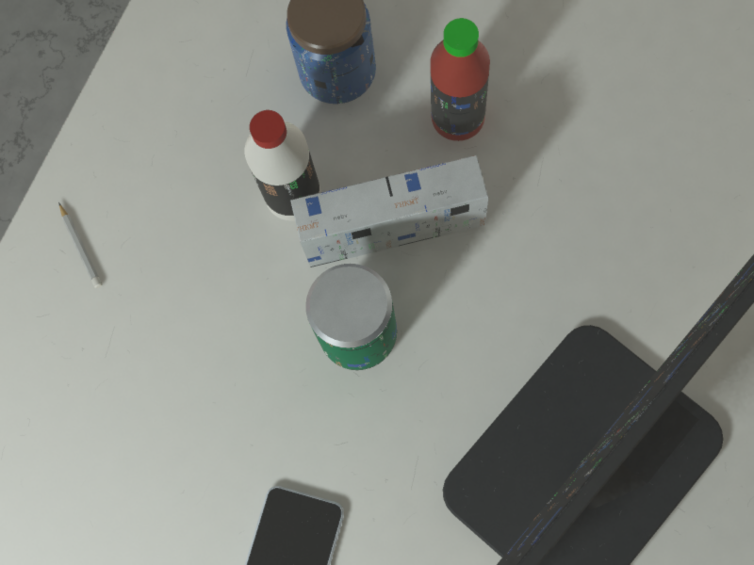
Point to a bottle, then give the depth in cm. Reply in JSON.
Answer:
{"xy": [459, 81], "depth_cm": 94.4}

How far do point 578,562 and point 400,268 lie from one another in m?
0.31

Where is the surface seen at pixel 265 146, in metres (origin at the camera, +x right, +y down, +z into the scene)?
(-0.094, -0.115, 0.904)

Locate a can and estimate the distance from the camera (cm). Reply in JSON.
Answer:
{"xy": [352, 315], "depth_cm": 90.8}

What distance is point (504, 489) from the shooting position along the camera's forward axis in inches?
37.80

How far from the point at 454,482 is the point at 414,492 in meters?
0.04

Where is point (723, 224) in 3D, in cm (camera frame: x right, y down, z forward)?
(33.0, -5.5, 102.4)

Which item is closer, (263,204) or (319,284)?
(319,284)

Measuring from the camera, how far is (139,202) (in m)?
1.06

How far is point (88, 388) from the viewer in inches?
40.05

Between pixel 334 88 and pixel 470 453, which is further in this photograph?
pixel 334 88

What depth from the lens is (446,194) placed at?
962mm

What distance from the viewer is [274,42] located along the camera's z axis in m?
1.10

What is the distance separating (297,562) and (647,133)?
52.8cm

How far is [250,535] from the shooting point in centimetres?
97.2

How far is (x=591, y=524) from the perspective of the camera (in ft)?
3.11

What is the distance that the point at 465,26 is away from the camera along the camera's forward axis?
0.91m

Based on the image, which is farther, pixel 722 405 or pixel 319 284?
pixel 722 405

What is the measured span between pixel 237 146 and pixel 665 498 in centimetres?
52.8
